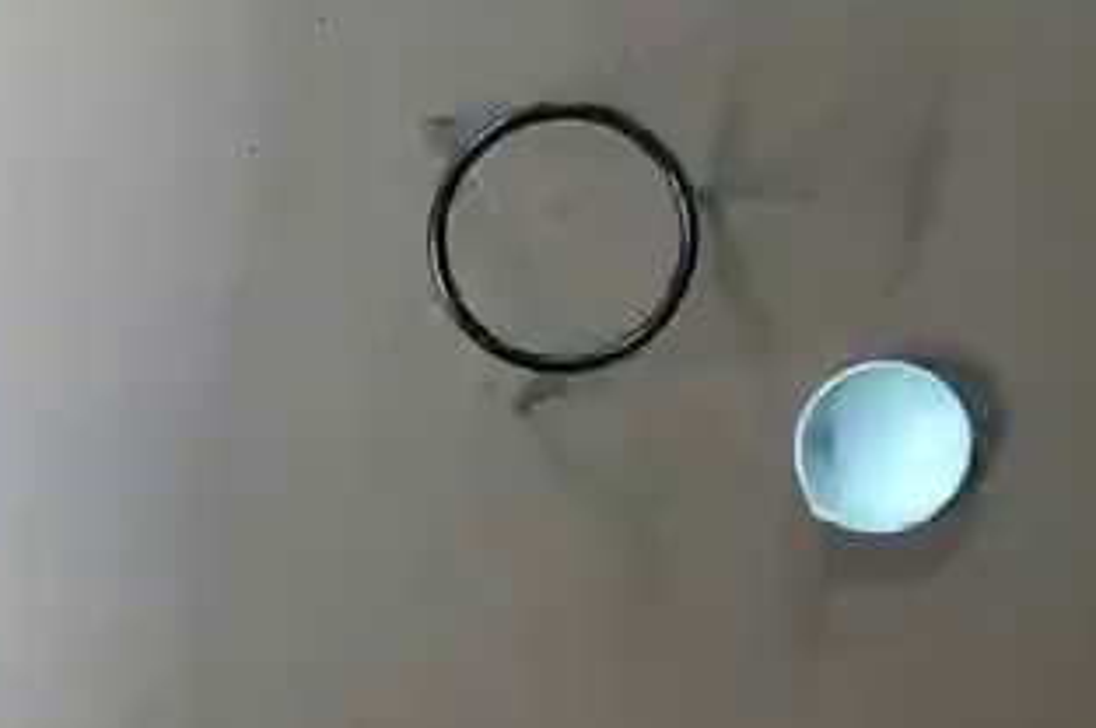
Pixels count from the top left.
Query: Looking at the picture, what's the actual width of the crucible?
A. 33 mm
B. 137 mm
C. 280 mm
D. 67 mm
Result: D.
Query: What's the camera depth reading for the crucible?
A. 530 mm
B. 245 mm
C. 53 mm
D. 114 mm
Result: A.
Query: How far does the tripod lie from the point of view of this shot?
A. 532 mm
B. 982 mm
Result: A.
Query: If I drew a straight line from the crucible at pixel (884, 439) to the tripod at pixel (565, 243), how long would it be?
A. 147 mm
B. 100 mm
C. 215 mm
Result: A.
